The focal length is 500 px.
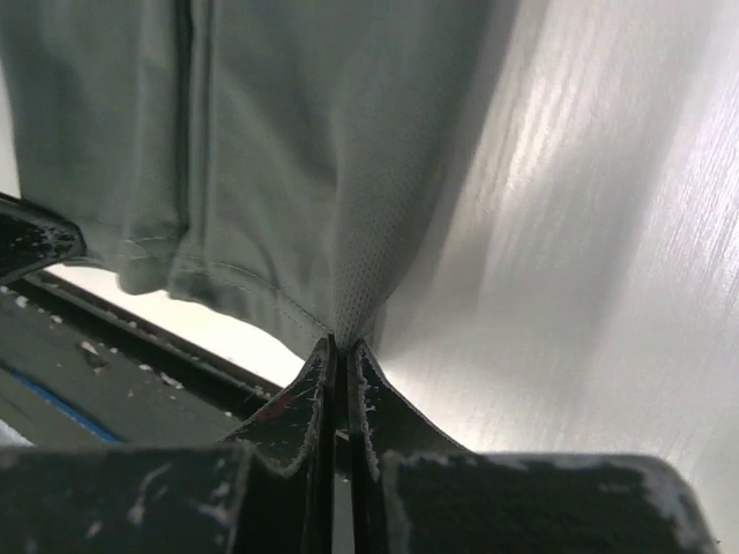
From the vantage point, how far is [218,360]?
0.701 feet

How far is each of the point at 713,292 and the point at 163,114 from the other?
0.17 meters

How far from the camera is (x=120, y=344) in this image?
24.5 centimetres

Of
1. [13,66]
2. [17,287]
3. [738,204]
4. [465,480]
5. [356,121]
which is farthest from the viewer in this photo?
[17,287]

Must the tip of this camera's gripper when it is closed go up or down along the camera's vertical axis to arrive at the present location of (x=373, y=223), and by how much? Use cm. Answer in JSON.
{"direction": "up", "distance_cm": 3.6}

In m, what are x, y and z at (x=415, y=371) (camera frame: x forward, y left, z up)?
(0.163, -0.015, -0.031)

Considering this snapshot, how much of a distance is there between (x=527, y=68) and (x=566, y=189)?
3.0 cm

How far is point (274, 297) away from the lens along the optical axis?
0.548ft

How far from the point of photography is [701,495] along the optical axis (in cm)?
13.0

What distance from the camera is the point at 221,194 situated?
0.539ft

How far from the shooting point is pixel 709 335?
0.12 metres

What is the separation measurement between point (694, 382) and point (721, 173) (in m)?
0.05

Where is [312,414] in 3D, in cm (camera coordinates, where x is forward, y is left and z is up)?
(8.8, 1.0, -2.4)

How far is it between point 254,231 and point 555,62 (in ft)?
0.33

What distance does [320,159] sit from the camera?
145 millimetres

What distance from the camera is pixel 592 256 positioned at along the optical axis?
0.12m

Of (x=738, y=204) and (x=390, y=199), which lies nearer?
(x=738, y=204)

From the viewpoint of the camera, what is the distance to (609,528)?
3.1 cm

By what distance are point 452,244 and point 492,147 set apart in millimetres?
29

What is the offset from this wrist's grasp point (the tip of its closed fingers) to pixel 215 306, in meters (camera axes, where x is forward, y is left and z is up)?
(0.035, 0.050, 0.011)

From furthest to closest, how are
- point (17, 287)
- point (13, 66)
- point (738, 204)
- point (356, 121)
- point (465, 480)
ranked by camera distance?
point (17, 287) > point (13, 66) > point (356, 121) > point (738, 204) > point (465, 480)

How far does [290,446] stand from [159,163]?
0.13 meters

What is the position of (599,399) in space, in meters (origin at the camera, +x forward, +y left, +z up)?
(0.136, -0.062, -0.033)

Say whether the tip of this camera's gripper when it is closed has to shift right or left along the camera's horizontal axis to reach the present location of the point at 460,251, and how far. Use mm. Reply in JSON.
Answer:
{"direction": "right", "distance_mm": 33}

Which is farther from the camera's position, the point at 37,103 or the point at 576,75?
the point at 37,103

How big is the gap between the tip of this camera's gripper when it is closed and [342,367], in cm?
3.2

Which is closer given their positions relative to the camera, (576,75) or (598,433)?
(576,75)
